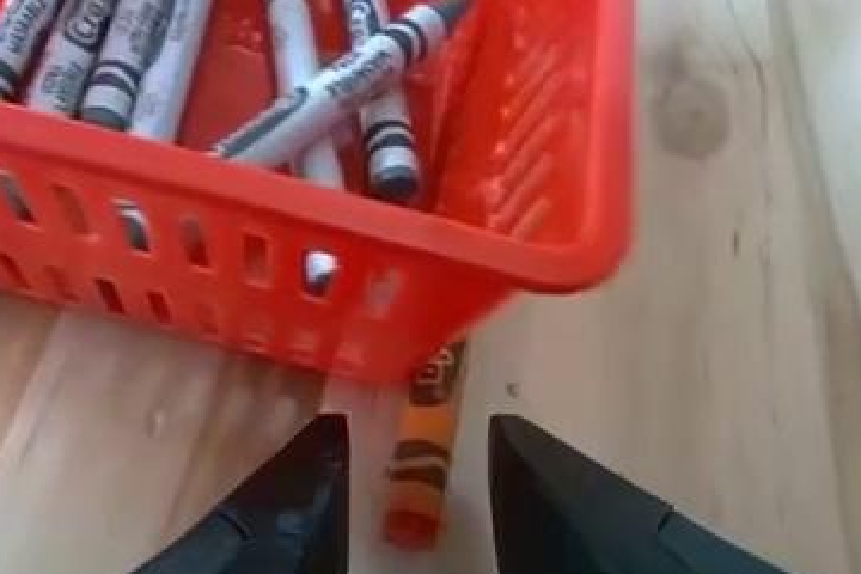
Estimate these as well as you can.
Next target the red basket @ 556,147: what gripper-frame move gets the fingertips there? right 13 mm / up 43 mm / back 4 mm
